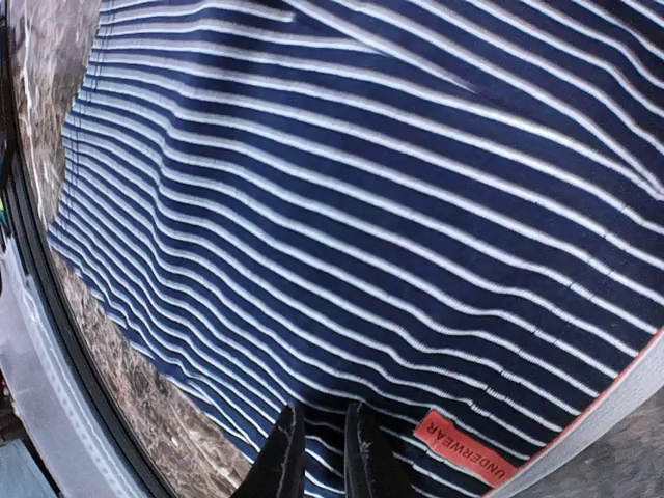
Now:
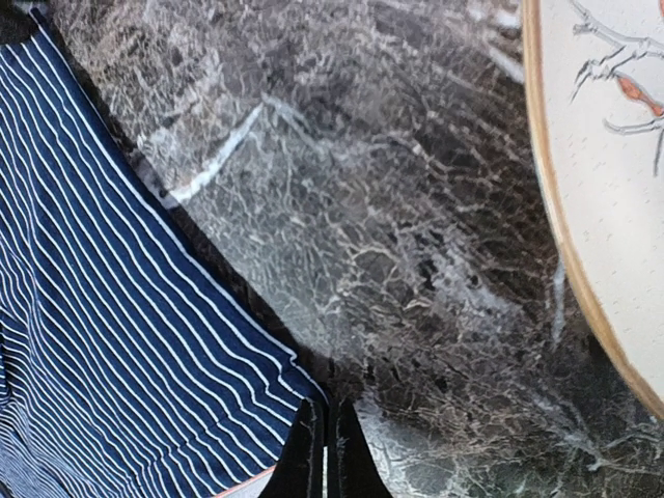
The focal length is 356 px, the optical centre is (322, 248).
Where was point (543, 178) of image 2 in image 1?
out of view
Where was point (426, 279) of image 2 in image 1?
moved
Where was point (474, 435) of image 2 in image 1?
out of view
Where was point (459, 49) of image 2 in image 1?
out of view
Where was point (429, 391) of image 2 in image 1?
moved
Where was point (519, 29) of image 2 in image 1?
out of view
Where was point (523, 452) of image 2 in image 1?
out of view
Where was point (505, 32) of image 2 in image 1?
out of view
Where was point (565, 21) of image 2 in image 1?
out of view
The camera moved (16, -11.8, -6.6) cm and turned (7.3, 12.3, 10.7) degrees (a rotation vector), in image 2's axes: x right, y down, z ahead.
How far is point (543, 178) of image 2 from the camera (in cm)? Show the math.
Same point in image 1: out of view, so can't triangulate
Estimated depth: about 5.6 cm
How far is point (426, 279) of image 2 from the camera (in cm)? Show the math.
Same point in image 1: it moved, so can't triangulate
Estimated depth: about 8.9 cm
